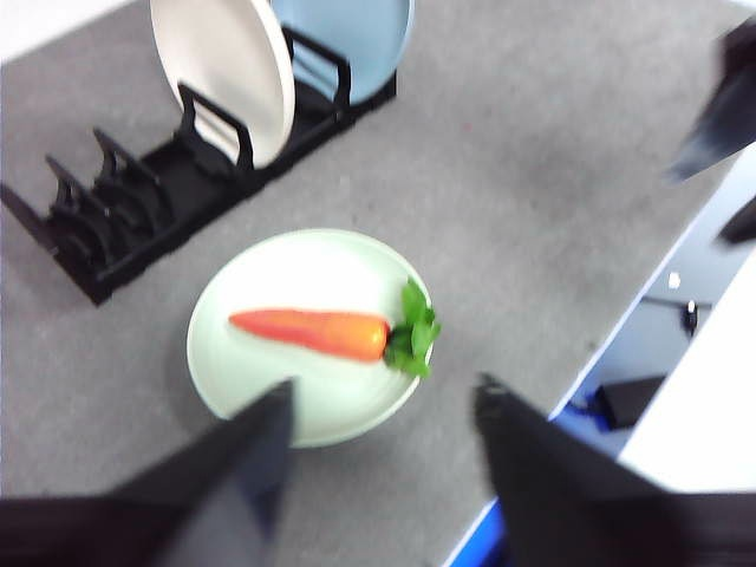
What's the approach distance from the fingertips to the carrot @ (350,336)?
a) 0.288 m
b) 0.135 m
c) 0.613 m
a)
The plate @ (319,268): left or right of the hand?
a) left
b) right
a)
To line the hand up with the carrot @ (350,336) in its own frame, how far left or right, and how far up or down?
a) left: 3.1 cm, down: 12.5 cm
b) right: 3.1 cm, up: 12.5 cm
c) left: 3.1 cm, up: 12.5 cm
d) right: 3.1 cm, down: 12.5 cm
a)
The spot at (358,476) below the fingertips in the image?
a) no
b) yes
b)
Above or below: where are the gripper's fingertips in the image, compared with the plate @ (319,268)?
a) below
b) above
a)
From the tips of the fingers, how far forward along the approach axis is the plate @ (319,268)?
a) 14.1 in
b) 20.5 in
a)
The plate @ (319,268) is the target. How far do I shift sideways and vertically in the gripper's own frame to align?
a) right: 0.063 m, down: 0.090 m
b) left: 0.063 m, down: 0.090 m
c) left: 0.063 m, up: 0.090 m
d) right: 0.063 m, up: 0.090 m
b)
